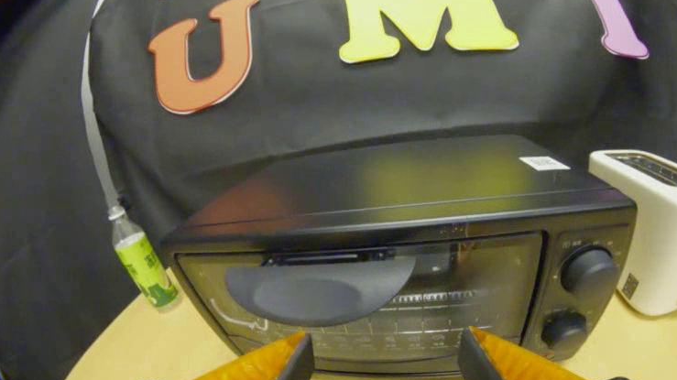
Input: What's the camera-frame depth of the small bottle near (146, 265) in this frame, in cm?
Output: It's roughly 38.4 cm from the lens.
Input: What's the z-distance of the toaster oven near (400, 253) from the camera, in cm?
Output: Somewhere near 15.3 cm.
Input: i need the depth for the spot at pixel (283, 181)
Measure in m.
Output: Estimated at 0.284 m.
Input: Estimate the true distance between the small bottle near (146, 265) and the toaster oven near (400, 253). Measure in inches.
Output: Estimated: 16.5 in.
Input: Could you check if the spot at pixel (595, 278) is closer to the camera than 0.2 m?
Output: yes
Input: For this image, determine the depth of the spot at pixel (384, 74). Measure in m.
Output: Estimated at 0.509 m.
